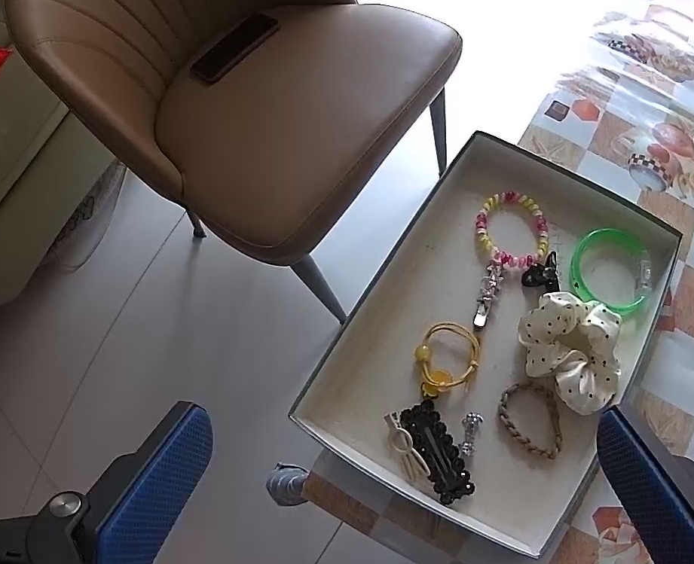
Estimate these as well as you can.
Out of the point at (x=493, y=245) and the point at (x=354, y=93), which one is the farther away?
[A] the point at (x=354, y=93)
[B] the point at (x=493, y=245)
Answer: [A] the point at (x=354, y=93)
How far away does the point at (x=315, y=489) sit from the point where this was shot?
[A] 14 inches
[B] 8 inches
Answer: [A] 14 inches
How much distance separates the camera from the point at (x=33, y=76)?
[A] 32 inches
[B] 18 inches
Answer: [A] 32 inches
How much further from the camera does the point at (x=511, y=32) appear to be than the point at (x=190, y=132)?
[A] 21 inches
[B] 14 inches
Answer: [A] 21 inches
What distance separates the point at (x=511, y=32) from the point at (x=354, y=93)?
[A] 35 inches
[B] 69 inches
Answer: [A] 35 inches
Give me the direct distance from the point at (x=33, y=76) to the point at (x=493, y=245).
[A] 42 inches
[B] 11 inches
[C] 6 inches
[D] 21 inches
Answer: [A] 42 inches
